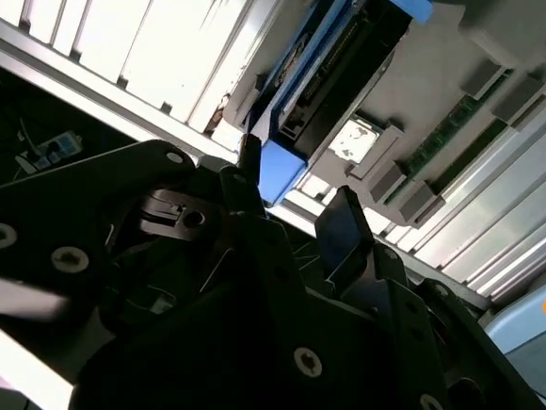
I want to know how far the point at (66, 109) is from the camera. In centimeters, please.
116.3
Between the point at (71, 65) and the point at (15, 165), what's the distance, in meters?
1.200
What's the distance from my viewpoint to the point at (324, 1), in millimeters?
244
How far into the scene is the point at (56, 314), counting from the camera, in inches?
2.5
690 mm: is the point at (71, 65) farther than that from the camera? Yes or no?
no
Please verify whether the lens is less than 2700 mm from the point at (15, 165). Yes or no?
yes
